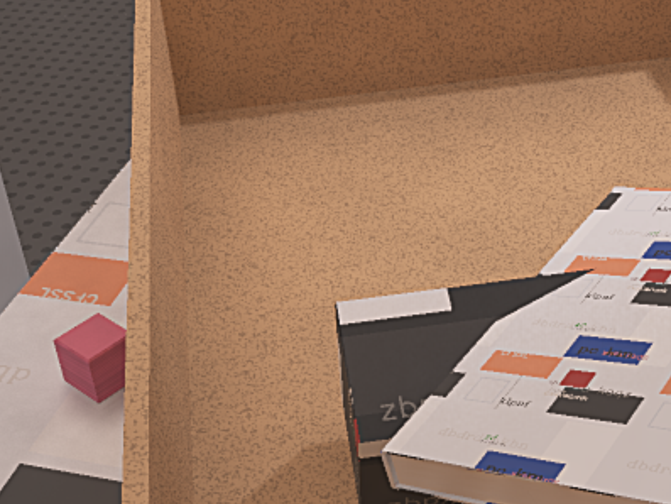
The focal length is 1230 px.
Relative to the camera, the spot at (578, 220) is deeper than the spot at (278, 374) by 9.1 centimetres.
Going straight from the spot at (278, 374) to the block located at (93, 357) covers 8.9 centimetres.
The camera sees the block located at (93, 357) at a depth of 58.8 centimetres.
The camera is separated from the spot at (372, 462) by 48.0 centimetres.
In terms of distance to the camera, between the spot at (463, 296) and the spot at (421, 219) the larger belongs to the spot at (421, 219).
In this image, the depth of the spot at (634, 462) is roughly 39.8 centimetres.
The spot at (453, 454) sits 42.9 centimetres from the camera.
